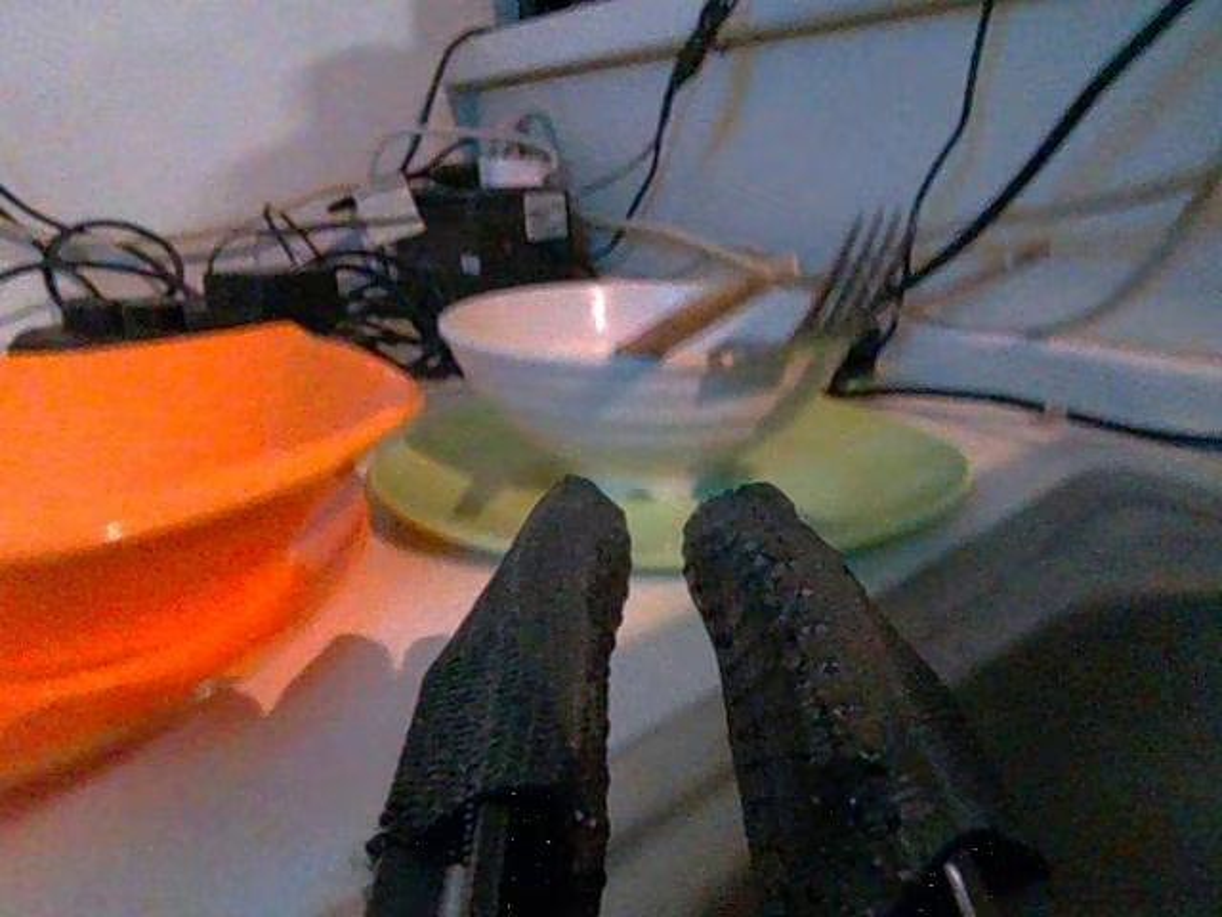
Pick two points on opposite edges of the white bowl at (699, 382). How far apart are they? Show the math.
Physical size ~ 12.4 cm
Endpoints: (470, 382), (825, 382)
Size in pixels = 825 - 470 = 355 px
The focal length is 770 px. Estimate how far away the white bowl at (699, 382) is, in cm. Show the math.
Depth = focal length * physical size / size in pixels = 770 * 12.4 / 355 = 26.9 cm
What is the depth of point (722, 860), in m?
0.152
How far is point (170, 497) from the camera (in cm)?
14.7
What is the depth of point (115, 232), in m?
0.585
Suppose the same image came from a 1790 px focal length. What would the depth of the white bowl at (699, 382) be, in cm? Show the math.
Depth = focal length * physical size / size in pixels = 1790 * 12.4 / 355 = 62.5 cm
